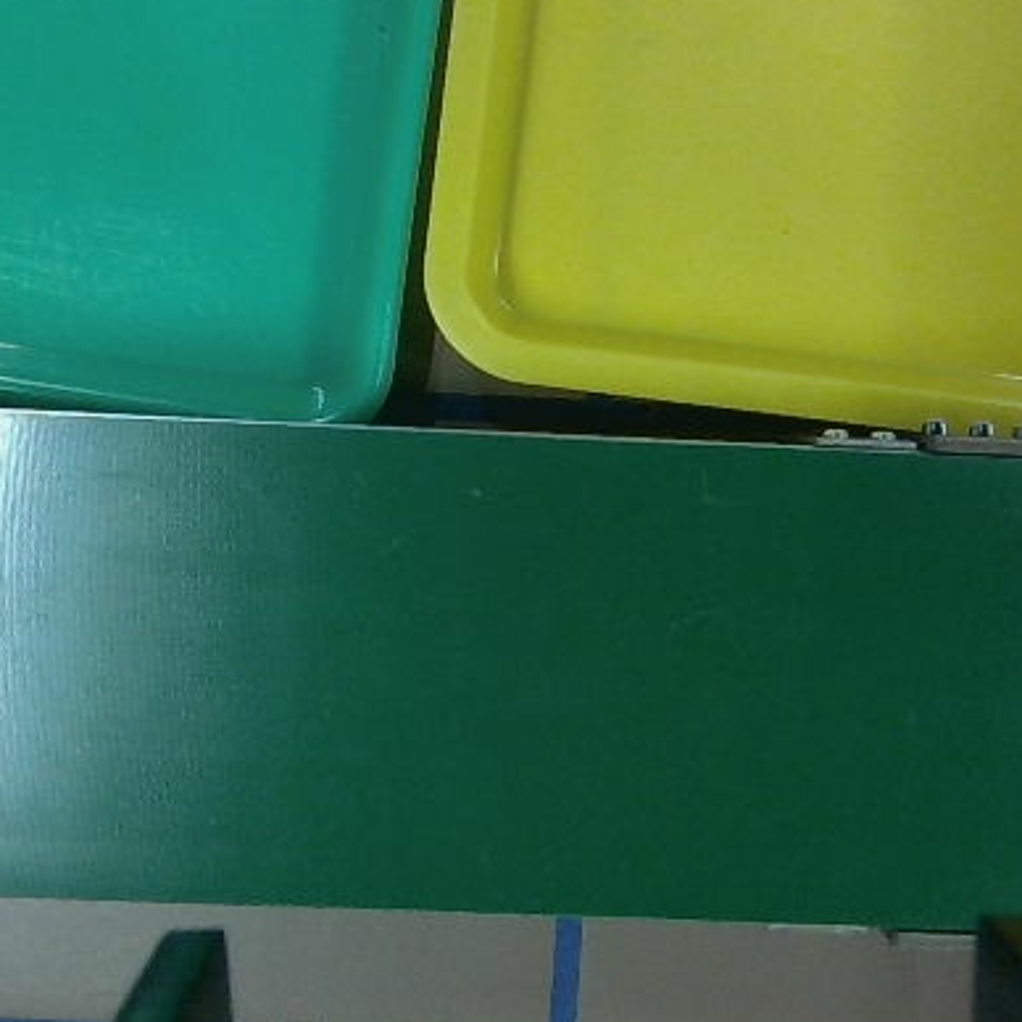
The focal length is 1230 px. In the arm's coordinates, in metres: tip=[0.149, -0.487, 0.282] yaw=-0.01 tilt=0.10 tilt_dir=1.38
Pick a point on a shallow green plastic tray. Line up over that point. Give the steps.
Shallow green plastic tray: pixel (27, 138)
Where the gripper would land: (532, 690)
Offset right in the picture ~ -0.170 m
Offset up in the picture ~ 0.187 m
Picture right, in the arm's axes = (cos(yaw), sin(yaw)) = (cos(-0.01), sin(-0.01)) = (1.000, -0.010)
Picture up, in the arm's axes = (-sin(yaw), cos(yaw)) = (0.010, 1.000)
Move = offset right * picture right + offset up * picture up = -0.170 * (1.000, -0.010) + 0.187 * (0.010, 1.000) = (-0.168, 0.189) m
Goal = tip + move = (0.149, -0.487) + (-0.168, 0.189) = (-0.019, -0.298) m
Length of the move = sqrt((-0.168)**2 + 0.189**2) = 0.253 m
Already lined up (within 0.02 m)? 0.253 >= 0.02, so no
